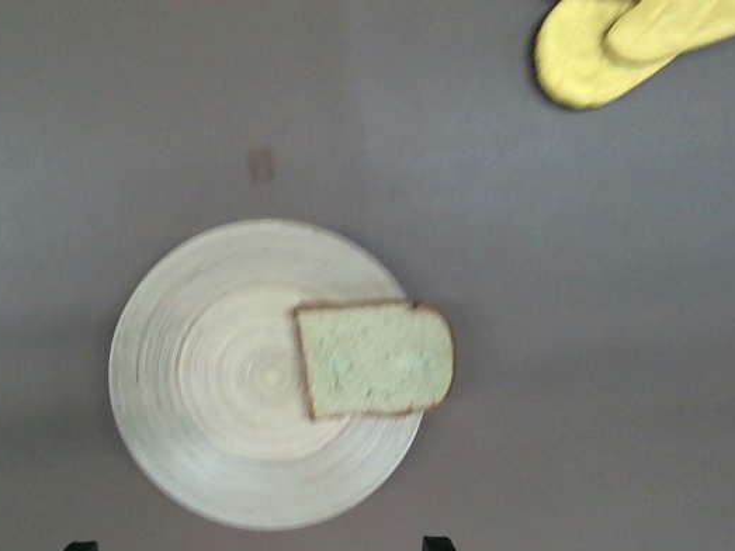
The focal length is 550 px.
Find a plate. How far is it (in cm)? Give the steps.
Pixel: (207, 390)
Endpoints: (240, 222), (282, 527)
Span in the image = √((282 - 240)² + (527 - 222)²) = 308 px
Physical span ≈ 30.7 cm
Depth = focal length × physical span / span in the image = 550 × 30.7 / 308 = 54.8 cm
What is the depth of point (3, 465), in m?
0.567
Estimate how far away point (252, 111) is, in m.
0.503
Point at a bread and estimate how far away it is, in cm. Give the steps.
Pixel: (375, 357)
Endpoints: (303, 361), (453, 354)
Span in the image = √((453 - 303)² + (361 - 354)²) = 150 px
Physical span ≈ 14.0 cm
Depth = focal length × physical span / span in the image = 550 × 14.0 / 150 = 51.3 cm
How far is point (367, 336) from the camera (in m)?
0.504
